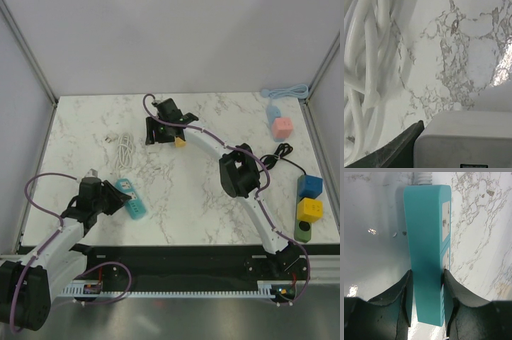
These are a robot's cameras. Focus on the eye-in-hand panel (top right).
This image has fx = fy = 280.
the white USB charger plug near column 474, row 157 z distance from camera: 0.12 metres
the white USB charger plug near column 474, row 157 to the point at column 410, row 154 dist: 0.03 metres
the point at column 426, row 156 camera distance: 0.12 metres
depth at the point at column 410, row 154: 0.12 metres
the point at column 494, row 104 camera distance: 0.18 metres
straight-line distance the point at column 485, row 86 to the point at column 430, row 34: 0.05 metres
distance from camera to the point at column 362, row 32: 0.19 metres
